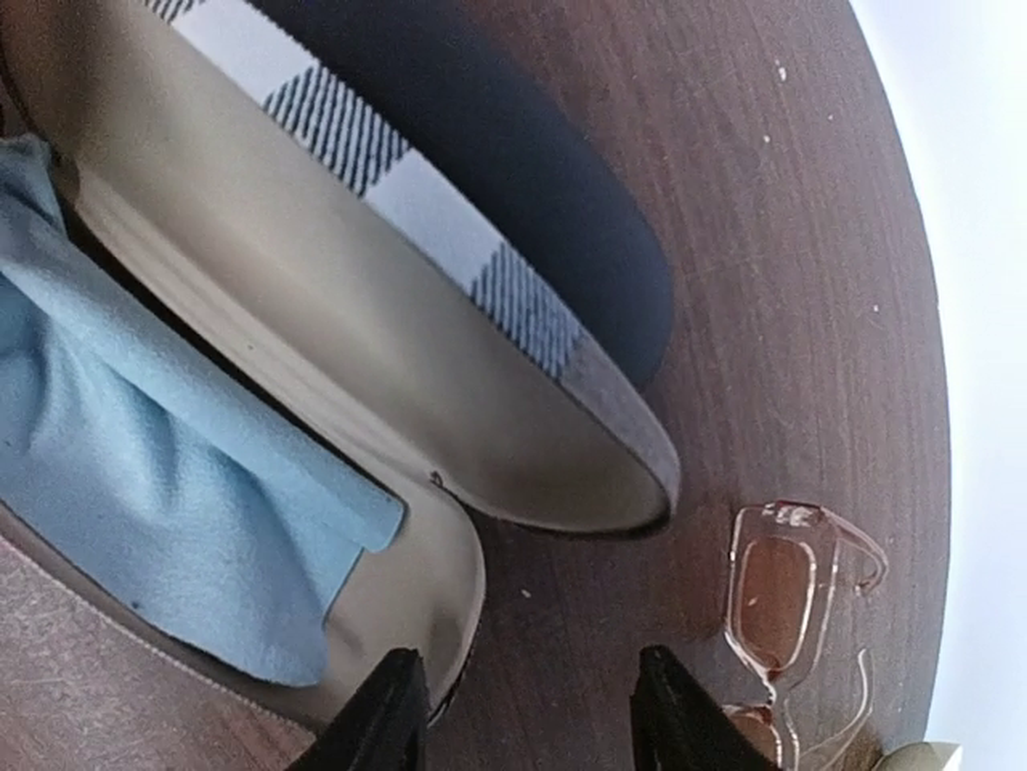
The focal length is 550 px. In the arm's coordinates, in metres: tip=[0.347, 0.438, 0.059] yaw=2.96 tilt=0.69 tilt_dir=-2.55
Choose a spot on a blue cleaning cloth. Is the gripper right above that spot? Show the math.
Blue cleaning cloth: pixel (169, 482)
Spot straight below the gripper: (471, 629)
Offset right in the image ≈ -0.062 m
Offset up in the image ≈ 0.036 m
Image right, in the arm's axes = (cos(yaw), sin(yaw)) = (cos(2.96), sin(2.96)) = (-0.984, 0.181)
Image up, in the arm's axes = (-sin(yaw), cos(yaw)) = (-0.181, -0.984)
Move = offset right * image right + offset up * image up = -0.062 * (-0.984, 0.181) + 0.036 * (-0.181, -0.984) = (0.054, -0.047) m
Target = tip + move = (0.347, 0.438) + (0.054, -0.047) = (0.401, 0.391) m
Distance to move = sqrt(0.054^2 + (-0.047)^2) = 0.072 m
Lined up (within 0.02 m)? 0.072 >= 0.02, so no
